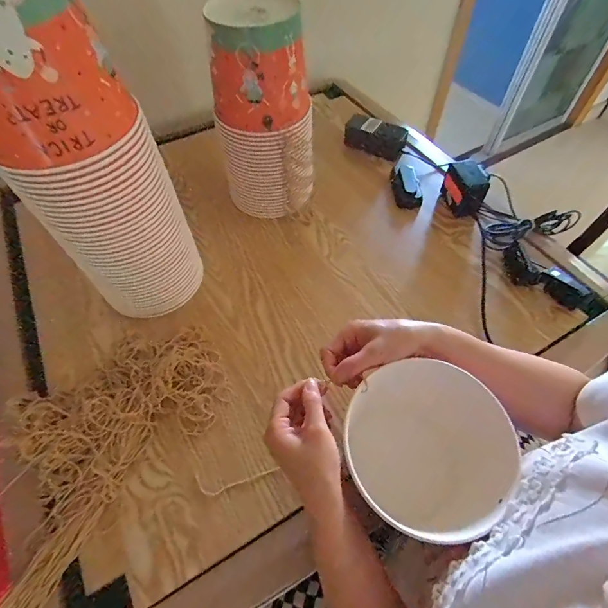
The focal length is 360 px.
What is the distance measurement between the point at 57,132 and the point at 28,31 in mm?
75

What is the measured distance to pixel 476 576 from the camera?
267 mm

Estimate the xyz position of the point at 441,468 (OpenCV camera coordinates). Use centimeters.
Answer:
(17.2, 20.6, 45.2)

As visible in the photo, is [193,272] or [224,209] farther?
[224,209]

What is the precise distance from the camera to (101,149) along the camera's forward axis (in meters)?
0.364

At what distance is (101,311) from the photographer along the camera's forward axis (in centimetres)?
58.6

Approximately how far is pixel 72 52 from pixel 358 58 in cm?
137.3

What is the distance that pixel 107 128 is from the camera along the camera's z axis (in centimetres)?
35.7

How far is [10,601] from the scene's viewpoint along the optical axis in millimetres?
381

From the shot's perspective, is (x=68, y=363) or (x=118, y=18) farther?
(x=118, y=18)

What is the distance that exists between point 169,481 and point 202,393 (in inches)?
4.36

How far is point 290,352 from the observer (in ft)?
1.774

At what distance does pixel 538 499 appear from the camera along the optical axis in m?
0.291

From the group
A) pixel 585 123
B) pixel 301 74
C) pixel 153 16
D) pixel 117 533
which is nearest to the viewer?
pixel 117 533

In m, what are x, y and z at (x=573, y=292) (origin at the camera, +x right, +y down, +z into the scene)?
(0.423, -0.018, 0.566)

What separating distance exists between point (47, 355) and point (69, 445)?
17.3cm

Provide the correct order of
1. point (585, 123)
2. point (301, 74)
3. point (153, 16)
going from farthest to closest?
point (585, 123) > point (153, 16) > point (301, 74)

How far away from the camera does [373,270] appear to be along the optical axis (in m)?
0.613

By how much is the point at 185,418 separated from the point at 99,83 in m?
0.385

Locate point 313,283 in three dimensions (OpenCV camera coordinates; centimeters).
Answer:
(1.7, -3.4, 61.2)

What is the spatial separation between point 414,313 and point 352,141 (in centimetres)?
43.2

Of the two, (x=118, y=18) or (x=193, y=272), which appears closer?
(x=193, y=272)

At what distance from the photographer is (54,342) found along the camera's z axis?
55.3cm
